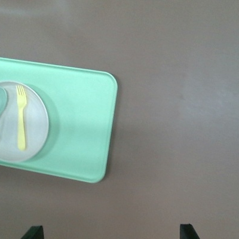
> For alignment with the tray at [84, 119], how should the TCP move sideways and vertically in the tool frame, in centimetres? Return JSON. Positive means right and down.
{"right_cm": -8.7, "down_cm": -7.3}
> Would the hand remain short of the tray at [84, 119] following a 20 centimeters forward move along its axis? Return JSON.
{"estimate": true}
